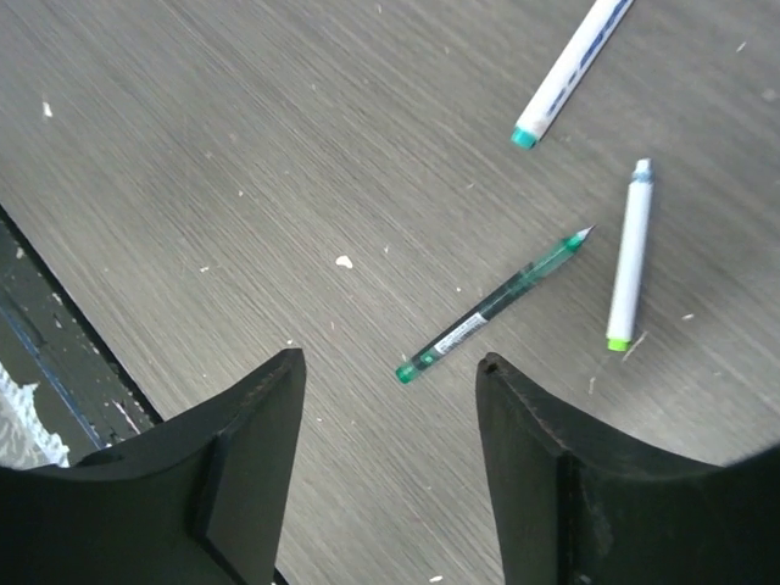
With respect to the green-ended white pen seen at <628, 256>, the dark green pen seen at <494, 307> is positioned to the left in the frame.
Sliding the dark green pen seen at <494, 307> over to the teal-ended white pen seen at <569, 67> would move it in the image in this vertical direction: up.
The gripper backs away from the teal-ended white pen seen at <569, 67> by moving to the left.
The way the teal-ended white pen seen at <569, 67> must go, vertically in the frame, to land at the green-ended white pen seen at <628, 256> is down.
